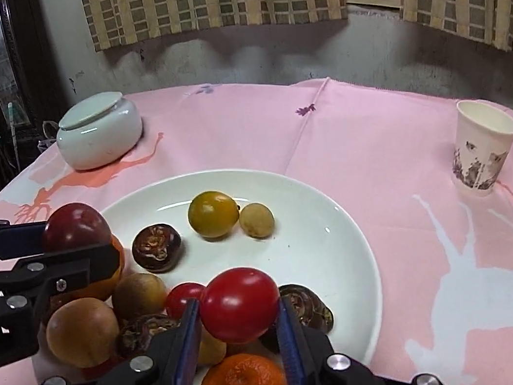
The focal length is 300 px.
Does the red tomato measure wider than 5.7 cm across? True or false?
false
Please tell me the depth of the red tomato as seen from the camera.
The camera sees the red tomato at a depth of 10.8 cm.
